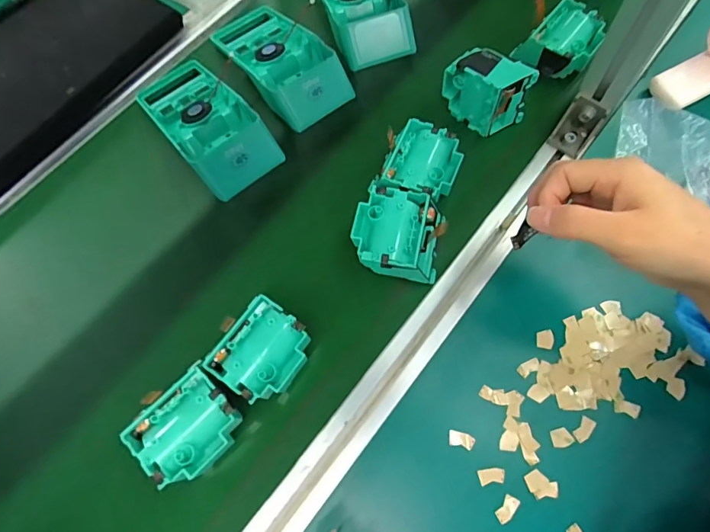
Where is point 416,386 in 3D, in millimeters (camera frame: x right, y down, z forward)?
(53, 104, 380)

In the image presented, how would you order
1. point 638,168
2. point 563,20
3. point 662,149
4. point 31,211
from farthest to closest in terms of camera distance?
point 31,211, point 563,20, point 662,149, point 638,168

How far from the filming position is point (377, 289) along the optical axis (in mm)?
428

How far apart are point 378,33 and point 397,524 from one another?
0.468 meters

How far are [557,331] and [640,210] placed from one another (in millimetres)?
157

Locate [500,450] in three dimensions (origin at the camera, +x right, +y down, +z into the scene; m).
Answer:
(0.119, 0.151, 0.355)

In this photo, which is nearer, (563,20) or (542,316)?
(542,316)

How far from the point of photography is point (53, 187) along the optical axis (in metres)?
0.510

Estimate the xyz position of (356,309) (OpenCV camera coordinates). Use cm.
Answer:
(0.2, 4.1, 42.8)

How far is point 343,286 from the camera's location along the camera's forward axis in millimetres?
437

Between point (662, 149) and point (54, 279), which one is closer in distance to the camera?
point (662, 149)

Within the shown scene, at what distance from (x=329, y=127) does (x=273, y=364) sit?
272 millimetres

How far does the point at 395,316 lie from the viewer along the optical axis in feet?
1.367

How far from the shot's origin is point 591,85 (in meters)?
0.408

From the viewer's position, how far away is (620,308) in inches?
15.10

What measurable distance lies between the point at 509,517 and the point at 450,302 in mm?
177

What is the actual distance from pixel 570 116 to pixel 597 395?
0.900ft

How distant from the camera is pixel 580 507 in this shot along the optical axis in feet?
1.105

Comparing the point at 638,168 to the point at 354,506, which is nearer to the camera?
the point at 638,168

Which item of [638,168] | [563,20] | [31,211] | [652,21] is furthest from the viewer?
[31,211]

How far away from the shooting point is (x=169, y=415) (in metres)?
0.363

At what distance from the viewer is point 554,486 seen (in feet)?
1.127

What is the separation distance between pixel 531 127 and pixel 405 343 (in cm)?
29.2
